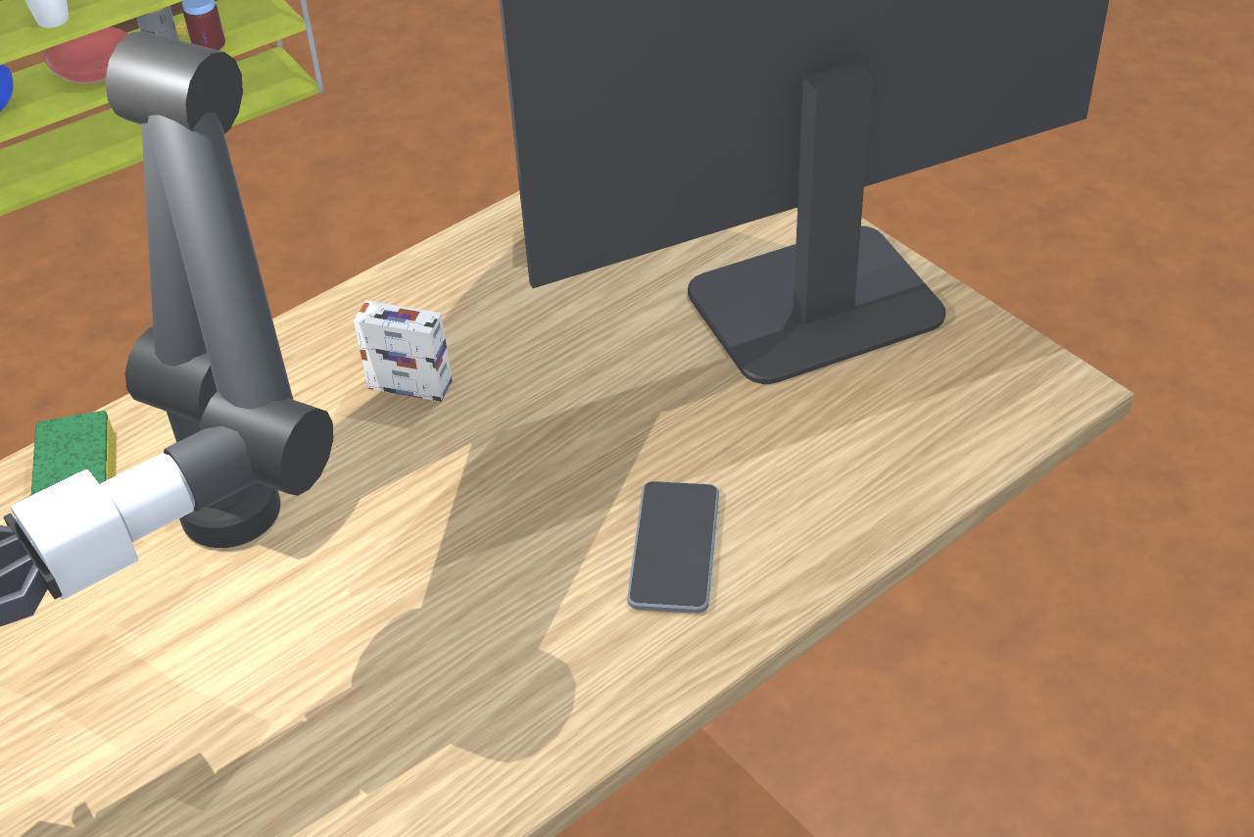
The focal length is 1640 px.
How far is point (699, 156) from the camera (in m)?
1.449
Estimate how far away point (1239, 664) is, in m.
2.312
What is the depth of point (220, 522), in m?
1.425
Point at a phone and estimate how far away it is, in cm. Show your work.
Pixel: (674, 547)
Endpoints: (635, 543), (713, 550)
Apparent size = sqrt((713 - 635)**2 + (550 - 543)**2) = 78 px
True size ~ 6.8 cm
Depth = focal length * true size / apparent size = 1640 * 6.8 / 78 = 143.0 cm
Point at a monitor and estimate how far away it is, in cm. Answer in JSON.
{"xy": [771, 137], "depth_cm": 146.9}
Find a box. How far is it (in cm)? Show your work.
Pixel: (404, 350)
Endpoints: (359, 343), (448, 358)
Apparent size = sqrt((448 - 359)**2 + (358 - 343)**2) = 90 px
True size ~ 8.4 cm
Depth = focal length * true size / apparent size = 1640 * 8.4 / 90 = 153.1 cm
